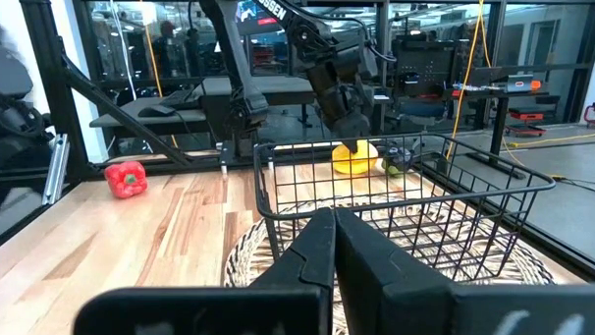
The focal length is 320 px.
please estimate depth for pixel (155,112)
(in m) Seen from the camera, pixel (155,112) lies at a depth of 1.056 metres.
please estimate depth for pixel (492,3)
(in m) Seen from the camera, pixel (492,3) lies at a depth of 3.766 metres.
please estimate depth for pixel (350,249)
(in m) Seen from the camera, pixel (350,249) lies at a depth of 0.078 metres.
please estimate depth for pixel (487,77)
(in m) Seen from the camera, pixel (487,77) lies at a depth of 2.637 metres.
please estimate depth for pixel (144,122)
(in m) Seen from the camera, pixel (144,122) lies at a depth of 1.031 metres.
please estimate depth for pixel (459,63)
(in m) Seen from the camera, pixel (459,63) lies at a depth of 2.421 metres.
